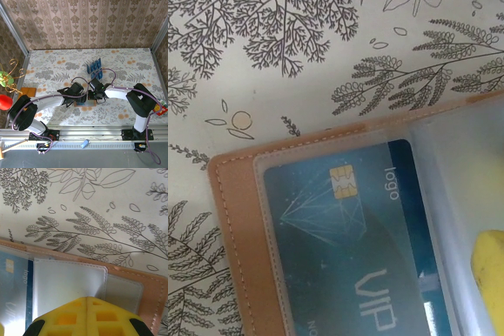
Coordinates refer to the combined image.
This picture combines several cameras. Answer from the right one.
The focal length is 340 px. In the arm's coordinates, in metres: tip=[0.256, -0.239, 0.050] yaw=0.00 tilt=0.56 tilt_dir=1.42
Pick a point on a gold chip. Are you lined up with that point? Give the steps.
Gold chip: pixel (342, 182)
Spot straight below the gripper: (294, 231)
Offset right in the image ≈ 0.017 m
Offset up in the image ≈ 0.017 m
Image right, in the arm's axes = (cos(yaw), sin(yaw)) = (cos(0.00), sin(0.00)) = (1.000, 0.000)
Image up, in the arm's axes = (-sin(yaw), cos(yaw)) = (0.000, 1.000)
Move = offset right × image right + offset up × image up = 0.017 × (1.000, 0.000) + 0.017 × (0.000, 1.000) = (0.017, 0.017) m
Target = tip + move = (0.256, -0.239) + (0.017, 0.017) = (0.273, -0.222) m
Distance to move = √(0.017² + 0.017²) = 0.024 m
Lined up (within 0.02 m)? 0.024 ≥ 0.02, so no
